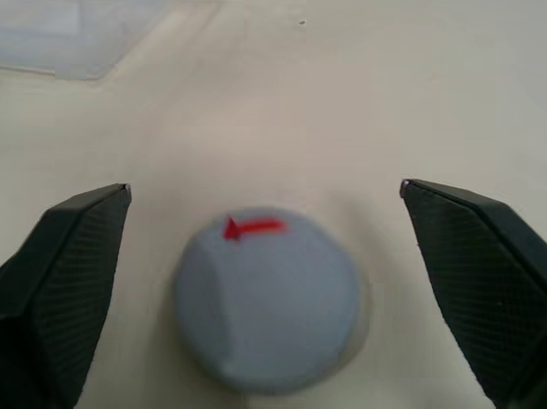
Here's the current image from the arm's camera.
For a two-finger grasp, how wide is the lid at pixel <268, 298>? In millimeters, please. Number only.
51
